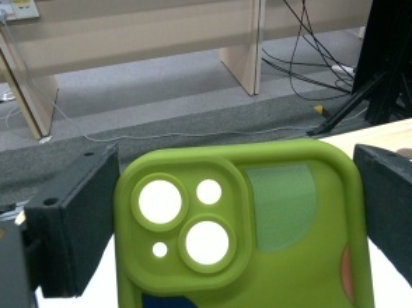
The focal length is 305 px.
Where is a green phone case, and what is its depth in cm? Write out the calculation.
Position in the image: (243, 238)
Endpoints: (115, 232), (362, 222)
Size in pixels = sqrt((362 - 115)^2 + (232 - 222)^2) = 247 px
Physical size ≈ 7.3 cm
Depth = focal length * physical size / size in pixels = 305 * 7.3 / 247 = 9.0 cm
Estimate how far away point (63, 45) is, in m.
1.398
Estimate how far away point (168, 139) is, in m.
1.539
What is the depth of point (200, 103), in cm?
178.9
